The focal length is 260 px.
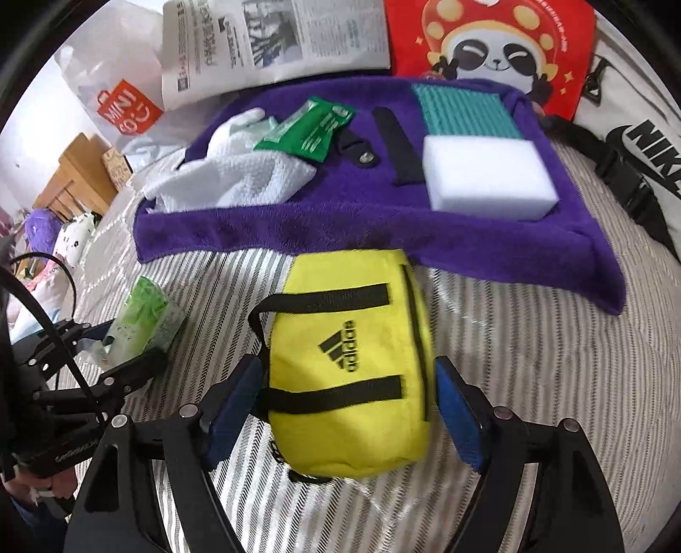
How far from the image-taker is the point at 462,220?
11.4cm

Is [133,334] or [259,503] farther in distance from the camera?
[133,334]

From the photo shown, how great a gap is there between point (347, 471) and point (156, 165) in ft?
1.462

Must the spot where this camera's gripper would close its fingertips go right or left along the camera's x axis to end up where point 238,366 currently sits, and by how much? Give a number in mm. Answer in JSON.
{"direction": "left", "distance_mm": 44}

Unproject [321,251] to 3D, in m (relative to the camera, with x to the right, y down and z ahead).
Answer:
(-0.014, -0.022, 0.152)

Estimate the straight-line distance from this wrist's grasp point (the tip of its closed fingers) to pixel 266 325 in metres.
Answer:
0.052

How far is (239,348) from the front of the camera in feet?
0.470

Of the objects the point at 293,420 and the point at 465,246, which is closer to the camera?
the point at 293,420

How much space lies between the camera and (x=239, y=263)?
0.170m

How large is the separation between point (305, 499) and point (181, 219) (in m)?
0.191

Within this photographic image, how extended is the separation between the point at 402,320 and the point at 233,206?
4.63 inches

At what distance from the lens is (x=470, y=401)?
0.247ft

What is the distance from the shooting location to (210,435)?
61 mm

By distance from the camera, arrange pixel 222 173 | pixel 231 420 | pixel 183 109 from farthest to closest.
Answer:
pixel 183 109
pixel 222 173
pixel 231 420

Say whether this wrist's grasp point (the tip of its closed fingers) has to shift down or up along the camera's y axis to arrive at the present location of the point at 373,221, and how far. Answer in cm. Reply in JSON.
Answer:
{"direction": "up", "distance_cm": 7.0}

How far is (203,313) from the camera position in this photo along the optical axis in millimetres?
159

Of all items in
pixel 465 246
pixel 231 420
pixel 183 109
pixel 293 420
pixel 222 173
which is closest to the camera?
pixel 231 420

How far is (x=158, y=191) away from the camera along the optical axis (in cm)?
14.8

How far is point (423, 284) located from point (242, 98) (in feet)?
1.014

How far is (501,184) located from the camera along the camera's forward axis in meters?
0.121

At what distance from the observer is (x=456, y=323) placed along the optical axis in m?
0.130

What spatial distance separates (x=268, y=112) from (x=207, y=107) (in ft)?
0.370

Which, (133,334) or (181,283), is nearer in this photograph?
(133,334)

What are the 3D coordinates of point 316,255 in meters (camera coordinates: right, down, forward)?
(-0.016, -0.018, 0.135)

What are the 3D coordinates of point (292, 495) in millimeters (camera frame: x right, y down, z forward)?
(-27, 105, 101)

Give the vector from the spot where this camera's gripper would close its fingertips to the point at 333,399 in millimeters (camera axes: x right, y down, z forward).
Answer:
(-6, 8, -30)

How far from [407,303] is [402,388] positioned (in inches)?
1.57
